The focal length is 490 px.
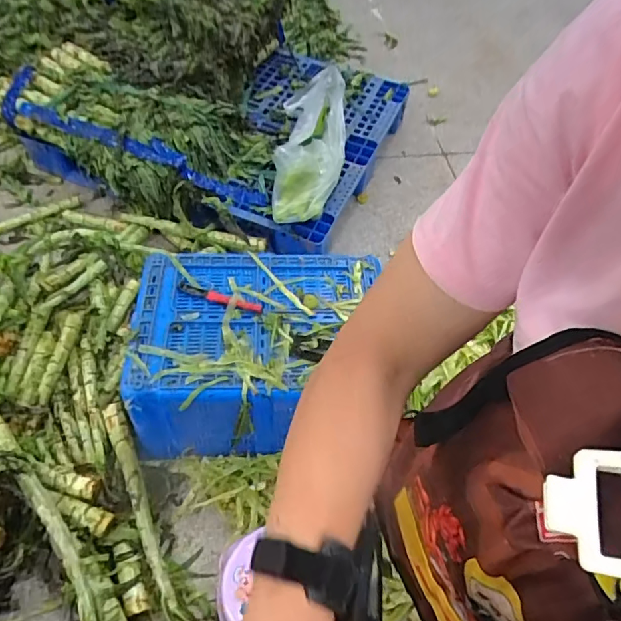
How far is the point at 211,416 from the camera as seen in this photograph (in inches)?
44.33

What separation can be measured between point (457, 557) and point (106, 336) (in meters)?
1.250

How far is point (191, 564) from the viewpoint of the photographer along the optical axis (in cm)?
117.3

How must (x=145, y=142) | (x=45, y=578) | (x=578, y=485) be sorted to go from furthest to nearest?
(x=145, y=142) > (x=45, y=578) > (x=578, y=485)

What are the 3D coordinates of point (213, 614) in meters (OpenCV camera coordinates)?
(-0.218, 0.682, 1.121)

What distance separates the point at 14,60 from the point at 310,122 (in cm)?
167.2

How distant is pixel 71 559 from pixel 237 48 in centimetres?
169.1

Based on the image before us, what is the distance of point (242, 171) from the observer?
1693 mm

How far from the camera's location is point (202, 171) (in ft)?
5.425

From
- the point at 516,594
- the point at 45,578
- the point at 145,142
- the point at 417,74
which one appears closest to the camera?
the point at 516,594

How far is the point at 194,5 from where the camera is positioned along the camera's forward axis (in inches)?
71.70

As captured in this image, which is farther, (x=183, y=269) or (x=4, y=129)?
(x=4, y=129)

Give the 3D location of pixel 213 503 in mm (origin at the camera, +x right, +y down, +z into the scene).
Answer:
(-242, 480, 1234)

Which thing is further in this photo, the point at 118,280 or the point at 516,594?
the point at 118,280

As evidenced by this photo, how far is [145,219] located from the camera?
1.686m

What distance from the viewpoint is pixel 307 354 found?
1102 mm

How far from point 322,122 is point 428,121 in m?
0.744

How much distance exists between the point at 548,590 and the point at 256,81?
1.974 metres

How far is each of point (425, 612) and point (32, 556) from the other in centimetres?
94.5

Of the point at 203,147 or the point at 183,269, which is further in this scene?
the point at 203,147

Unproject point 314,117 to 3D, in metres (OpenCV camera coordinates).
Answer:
(0.014, -0.646, 1.643)

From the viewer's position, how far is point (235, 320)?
113.3 cm

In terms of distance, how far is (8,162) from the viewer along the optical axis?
6.507ft
